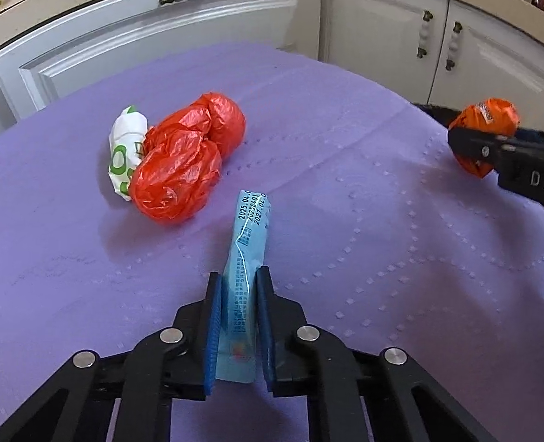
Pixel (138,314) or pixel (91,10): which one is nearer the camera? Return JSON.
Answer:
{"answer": "pixel (138,314)"}
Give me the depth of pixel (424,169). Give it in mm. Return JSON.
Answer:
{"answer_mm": 177}
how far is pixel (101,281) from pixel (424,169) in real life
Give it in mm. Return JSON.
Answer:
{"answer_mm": 212}
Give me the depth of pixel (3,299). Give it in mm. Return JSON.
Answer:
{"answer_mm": 111}
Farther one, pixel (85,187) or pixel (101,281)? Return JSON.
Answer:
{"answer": "pixel (85,187)"}
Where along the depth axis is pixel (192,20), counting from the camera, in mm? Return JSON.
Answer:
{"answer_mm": 449}
